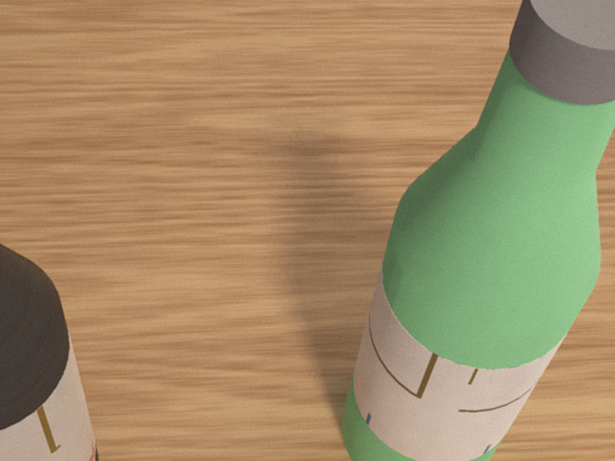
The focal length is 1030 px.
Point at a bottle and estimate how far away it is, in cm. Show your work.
Location: (490, 250)
Opposite edges: (396, 207), (600, 260)
Size in the image = sqrt((600 - 396)**2 + (260 - 207)**2) = 211 px
True size ~ 5.8 cm
Depth = focal length * true size / size in the image = 1030 * 5.8 / 211 = 28.3 cm
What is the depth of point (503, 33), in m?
0.536
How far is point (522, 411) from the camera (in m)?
0.417
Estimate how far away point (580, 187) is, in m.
0.253
